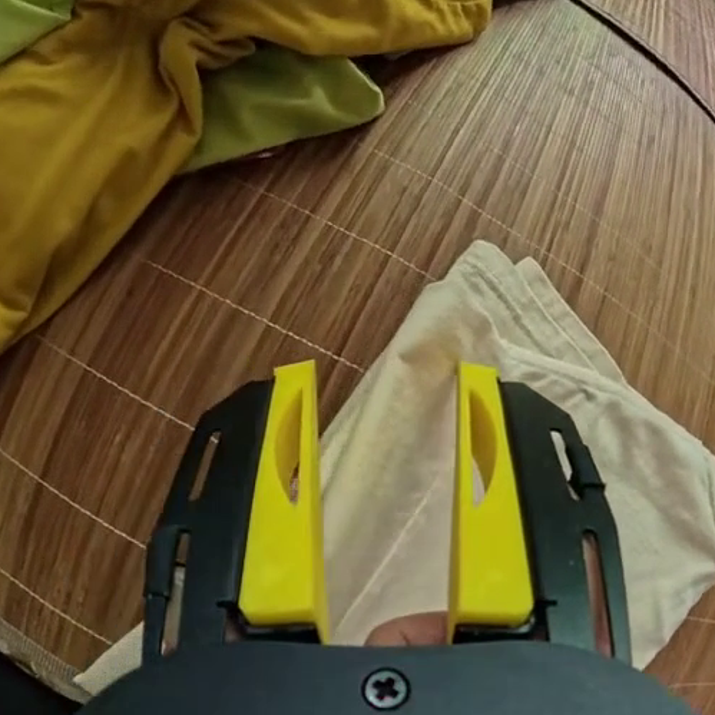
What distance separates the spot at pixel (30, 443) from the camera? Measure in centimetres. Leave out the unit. 21.1
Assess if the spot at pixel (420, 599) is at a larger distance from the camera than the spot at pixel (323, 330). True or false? False.
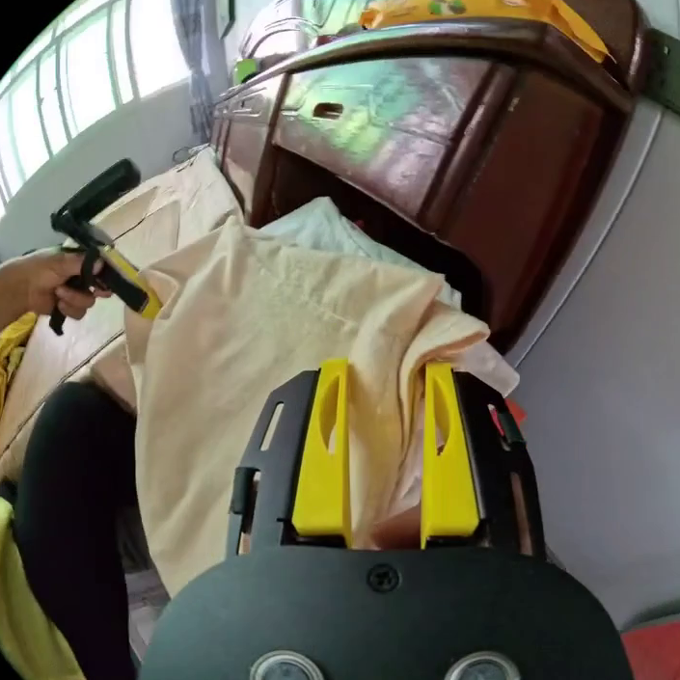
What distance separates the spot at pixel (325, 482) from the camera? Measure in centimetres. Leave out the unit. 6.7
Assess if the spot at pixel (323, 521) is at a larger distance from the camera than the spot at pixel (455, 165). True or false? False.
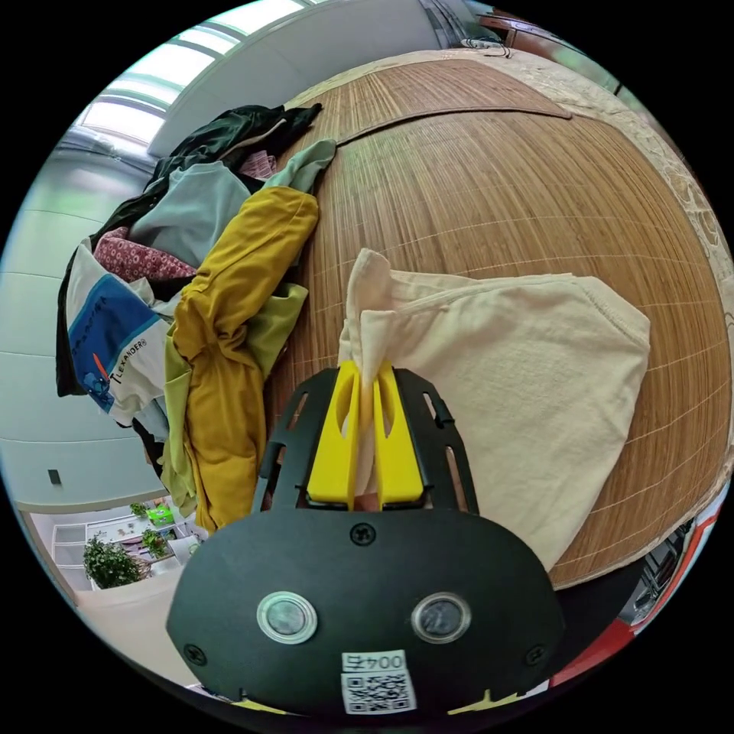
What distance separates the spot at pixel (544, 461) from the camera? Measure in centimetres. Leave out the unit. 15.5
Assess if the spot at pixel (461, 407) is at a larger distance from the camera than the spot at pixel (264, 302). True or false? False.
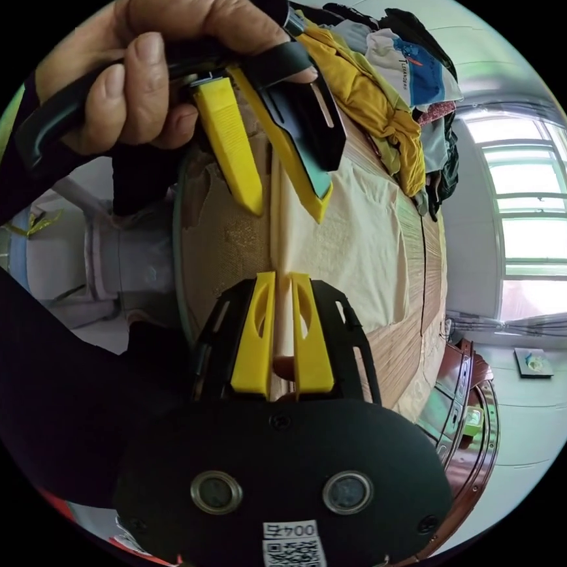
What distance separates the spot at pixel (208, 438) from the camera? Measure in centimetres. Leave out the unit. 3.9
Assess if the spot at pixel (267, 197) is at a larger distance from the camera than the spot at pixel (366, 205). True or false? False.
